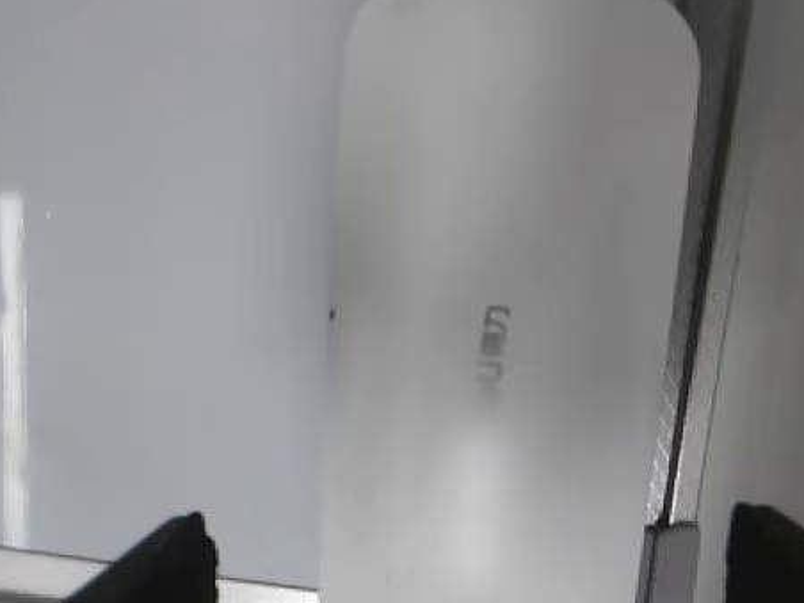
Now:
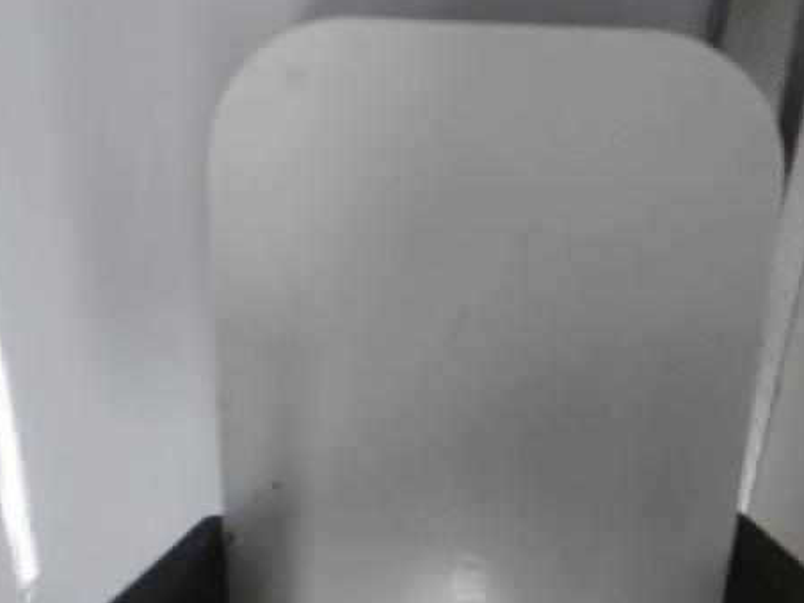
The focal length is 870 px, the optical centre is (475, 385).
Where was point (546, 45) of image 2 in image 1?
out of view
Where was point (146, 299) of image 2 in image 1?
[272, 189]
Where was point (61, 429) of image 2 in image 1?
[195, 294]
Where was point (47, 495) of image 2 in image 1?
[176, 349]
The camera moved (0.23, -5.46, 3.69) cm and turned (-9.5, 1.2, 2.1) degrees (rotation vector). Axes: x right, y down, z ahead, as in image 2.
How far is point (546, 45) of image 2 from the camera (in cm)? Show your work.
Match in image 1: out of view, so can't triangulate
Estimated depth ~ 8.4 cm
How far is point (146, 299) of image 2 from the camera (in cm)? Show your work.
Match in image 1: (272, 189)
Lens distortion: small
Without the rotation = (272, 189) rotated by (9.5, -1.2, -2.1) degrees = (231, 37)
Parallax in y = 37 - 299 = -262 px
Pixels from centre = 37 - 385 = -348 px
Depth = (focal length * move down - pixels from centre * move ahead) / parallax = (870 * (-5.46) - (-348) * 3.69) / (-262) = (-4750.2 - (-1284.12)) / (-262) = -3466.08 / (-262) = 13.2 cm
